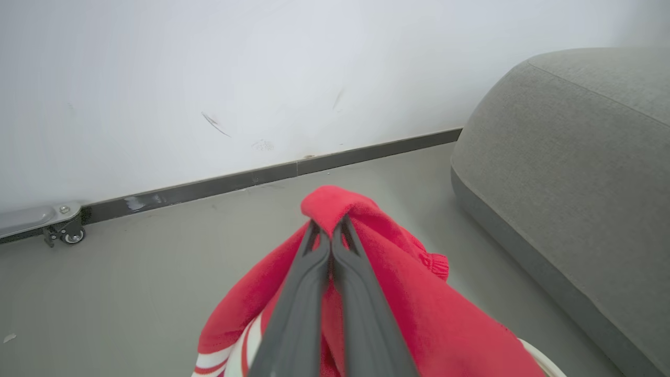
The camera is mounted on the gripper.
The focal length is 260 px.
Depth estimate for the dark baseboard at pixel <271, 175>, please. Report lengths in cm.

64.0 cm.

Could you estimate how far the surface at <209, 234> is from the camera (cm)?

52.7 cm.

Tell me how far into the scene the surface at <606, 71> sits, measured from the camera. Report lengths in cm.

31.3 cm.

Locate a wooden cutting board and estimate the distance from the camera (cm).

I don't see the wooden cutting board anywhere in the frame.

